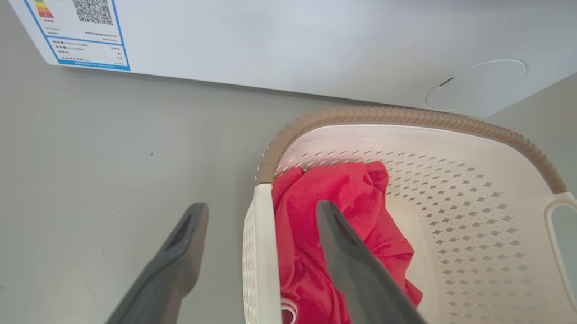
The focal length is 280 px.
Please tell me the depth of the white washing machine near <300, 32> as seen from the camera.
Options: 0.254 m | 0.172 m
0.254 m
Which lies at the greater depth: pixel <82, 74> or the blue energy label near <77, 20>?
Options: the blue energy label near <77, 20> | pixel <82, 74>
pixel <82, 74>
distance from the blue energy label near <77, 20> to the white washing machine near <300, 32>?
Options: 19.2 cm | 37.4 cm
19.2 cm
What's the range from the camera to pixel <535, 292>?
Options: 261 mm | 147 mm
261 mm
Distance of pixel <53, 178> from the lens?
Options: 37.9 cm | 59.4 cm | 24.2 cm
24.2 cm
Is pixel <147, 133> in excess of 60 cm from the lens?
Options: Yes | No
No
